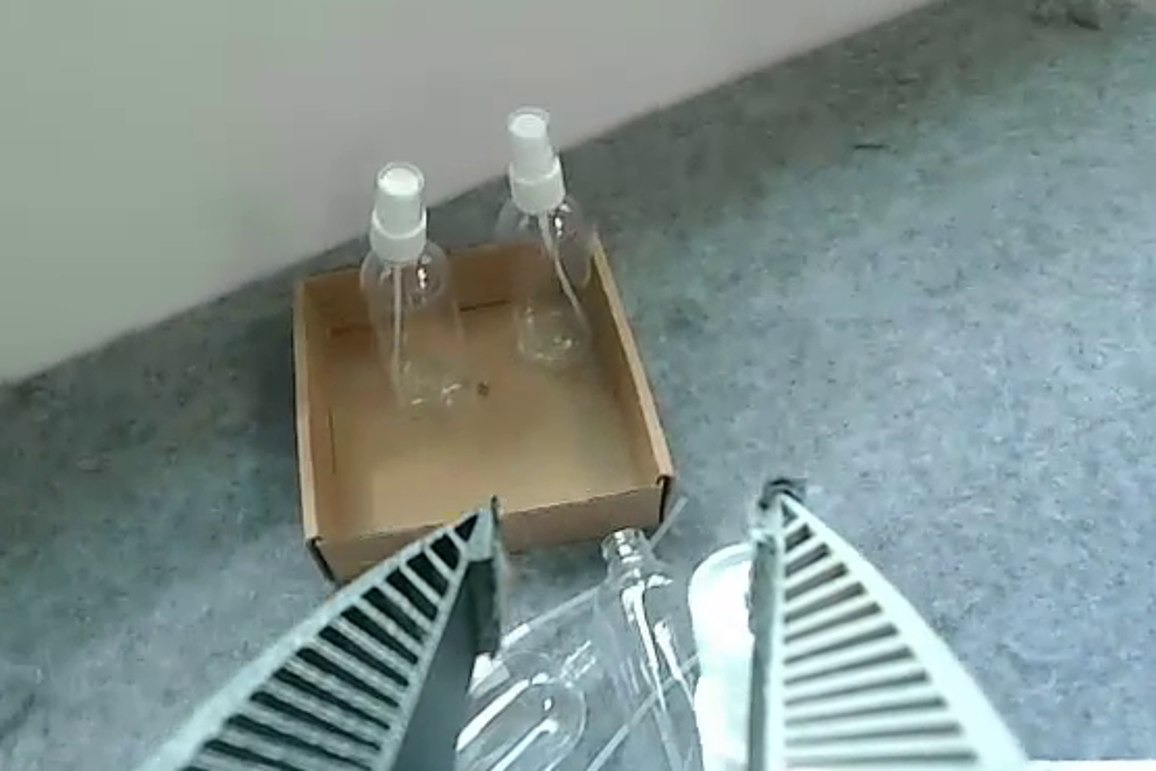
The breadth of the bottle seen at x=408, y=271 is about 3.7 cm.
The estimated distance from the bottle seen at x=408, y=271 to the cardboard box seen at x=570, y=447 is 10.5 cm.
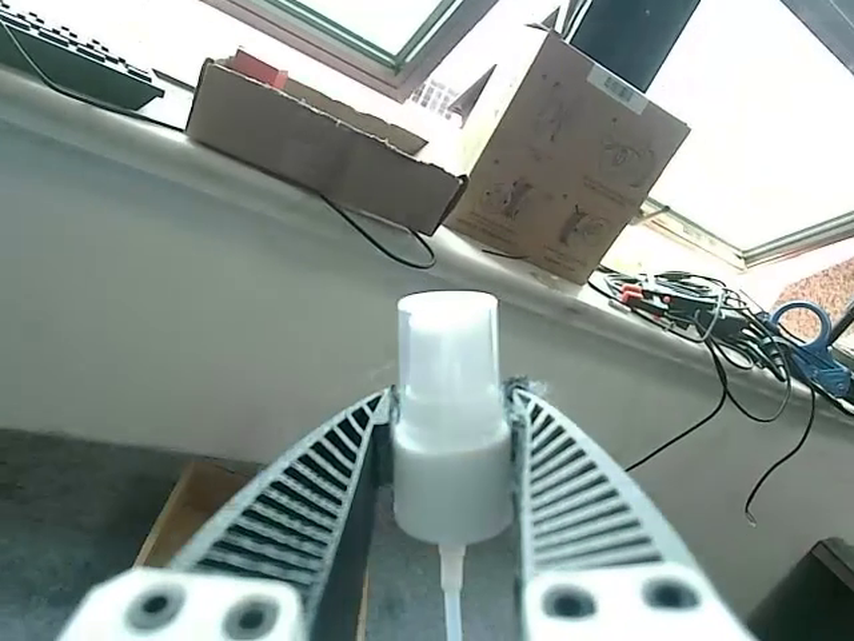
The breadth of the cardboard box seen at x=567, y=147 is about 18.8 cm.
